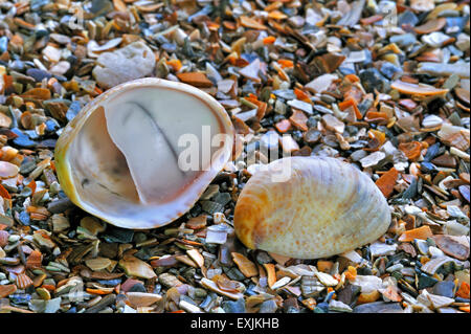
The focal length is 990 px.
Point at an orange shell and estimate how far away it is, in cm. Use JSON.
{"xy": [311, 209], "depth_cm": 19.9}
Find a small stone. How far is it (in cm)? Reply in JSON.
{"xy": [124, 65], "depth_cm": 24.6}
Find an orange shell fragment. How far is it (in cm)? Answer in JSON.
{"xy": [417, 89], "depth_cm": 24.9}
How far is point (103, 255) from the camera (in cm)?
20.0
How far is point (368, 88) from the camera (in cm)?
25.1
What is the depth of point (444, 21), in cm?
27.6
